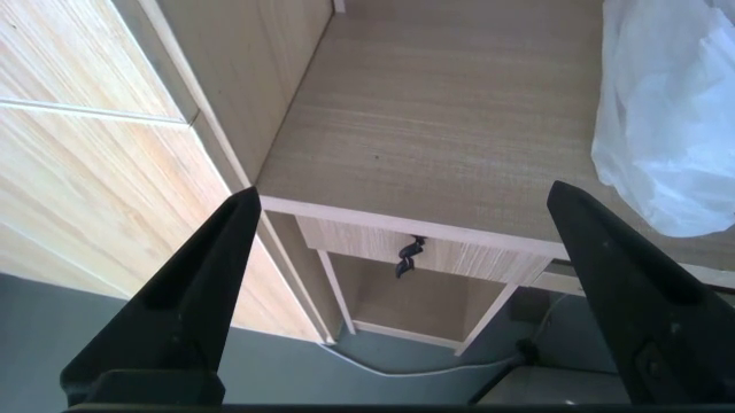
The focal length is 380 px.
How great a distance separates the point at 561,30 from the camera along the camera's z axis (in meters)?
0.489

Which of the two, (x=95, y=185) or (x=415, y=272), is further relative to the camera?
(x=415, y=272)

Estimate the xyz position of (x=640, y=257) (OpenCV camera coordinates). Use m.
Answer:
(0.066, 0.011, 0.090)

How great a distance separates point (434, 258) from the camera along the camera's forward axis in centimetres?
44.2

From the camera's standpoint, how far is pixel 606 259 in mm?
98

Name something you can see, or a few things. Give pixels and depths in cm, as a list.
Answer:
- bag (673,126): 27.7 cm

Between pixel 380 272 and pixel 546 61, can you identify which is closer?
pixel 546 61

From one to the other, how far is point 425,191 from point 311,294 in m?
0.373

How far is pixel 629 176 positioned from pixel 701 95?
0.245ft

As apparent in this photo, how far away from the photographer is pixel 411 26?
19.28 inches

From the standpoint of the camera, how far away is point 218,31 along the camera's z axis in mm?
276

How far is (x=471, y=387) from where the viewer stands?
90.1cm

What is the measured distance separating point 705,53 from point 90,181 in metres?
0.544

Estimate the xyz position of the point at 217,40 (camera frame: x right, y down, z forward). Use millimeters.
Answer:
(-111, -128, 277)

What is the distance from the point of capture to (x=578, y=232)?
0.112 m

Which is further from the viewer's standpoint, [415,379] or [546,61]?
[415,379]

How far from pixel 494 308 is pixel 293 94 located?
1.427 feet

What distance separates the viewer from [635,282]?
88 mm
